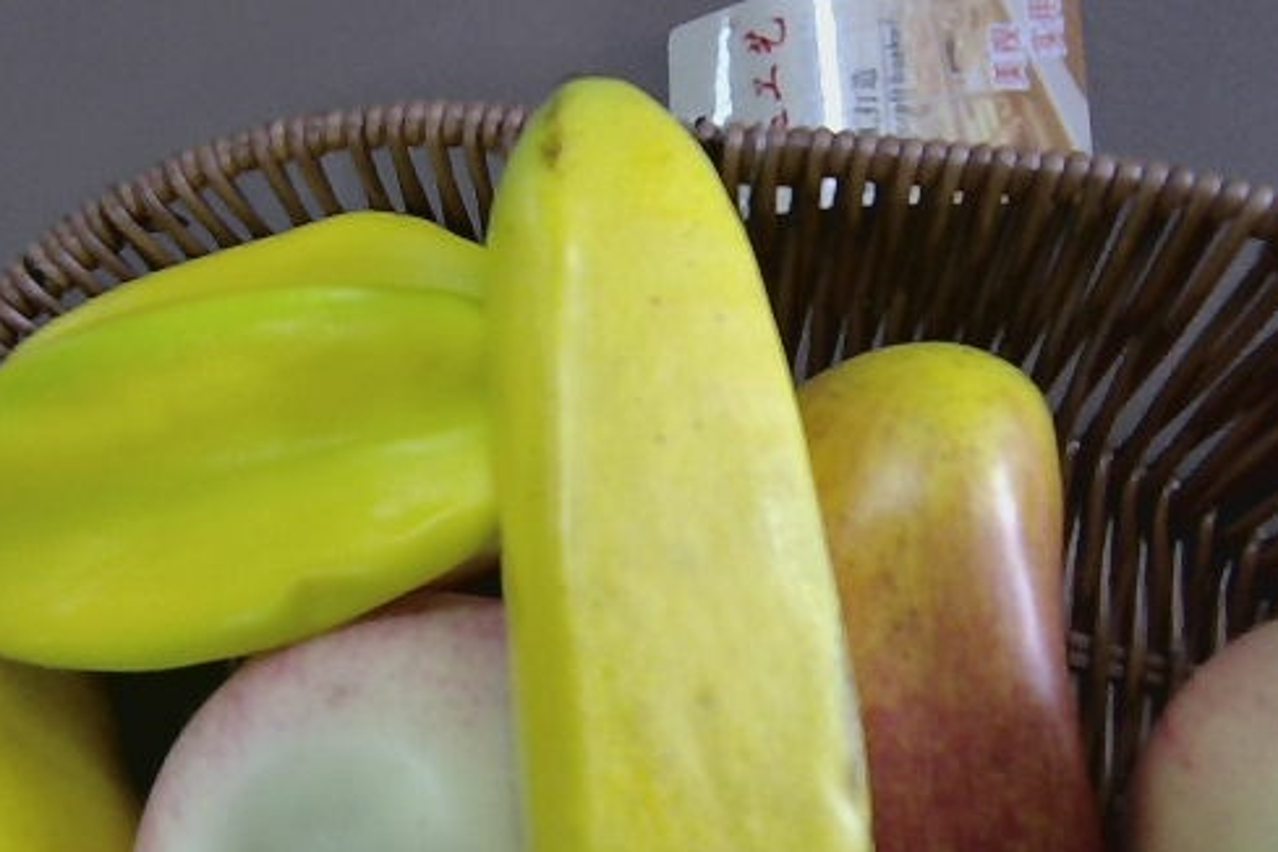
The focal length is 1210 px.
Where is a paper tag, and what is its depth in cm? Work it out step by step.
Position in the image: (976, 64)
Endpoints: (670, 66), (1083, 66)
Size in pixels = 1083 − 670 = 413 px
Physical size ≈ 7.3 cm
Distance = focal length × physical size / size in pixels = 1210 × 7.3 / 413 = 21.4 cm
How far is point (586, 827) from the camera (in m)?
0.124
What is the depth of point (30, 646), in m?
0.175
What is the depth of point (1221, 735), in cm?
14.3
